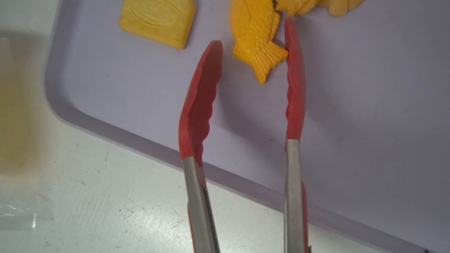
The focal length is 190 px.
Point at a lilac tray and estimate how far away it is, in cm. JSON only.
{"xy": [368, 127], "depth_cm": 14.6}
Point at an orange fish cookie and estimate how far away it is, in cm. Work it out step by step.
Location: (255, 31)
Opposite edges: (234, 37), (277, 28)
Apparent size = √((277 - 234)² + (37 - 28)²) = 44 px
Real size ≈ 3.1 cm
Depth = focal length × real size / apparent size = 190 × 3.1 / 44 = 13.4 cm
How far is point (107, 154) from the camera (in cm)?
17.2
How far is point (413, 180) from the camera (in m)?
0.143
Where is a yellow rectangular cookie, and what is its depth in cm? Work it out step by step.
Location: (158, 14)
Opposite edges: (123, 4), (191, 26)
Apparent size = √((191 - 123)² + (26 - 4)²) = 71 px
Real size ≈ 5.6 cm
Depth = focal length × real size / apparent size = 190 × 5.6 / 71 = 15.0 cm
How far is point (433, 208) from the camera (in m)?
0.143
